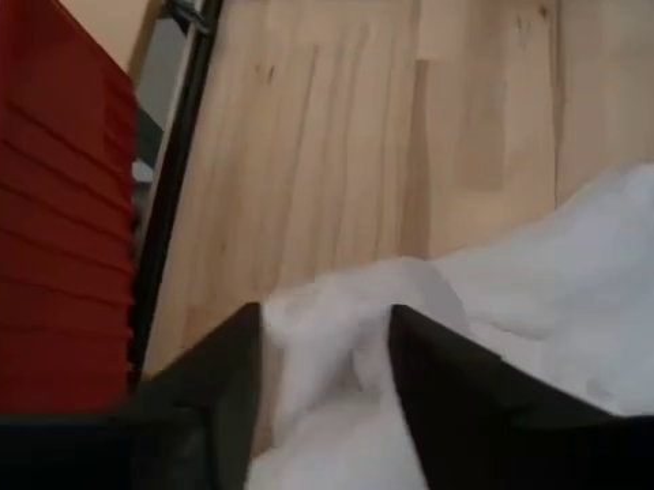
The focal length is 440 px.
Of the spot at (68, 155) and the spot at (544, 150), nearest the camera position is the spot at (68, 155).
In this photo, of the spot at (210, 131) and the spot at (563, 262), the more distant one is the spot at (210, 131).
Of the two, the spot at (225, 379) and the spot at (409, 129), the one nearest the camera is the spot at (225, 379).
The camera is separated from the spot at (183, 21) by 529 mm.
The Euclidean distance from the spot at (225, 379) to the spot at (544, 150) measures 448 mm.
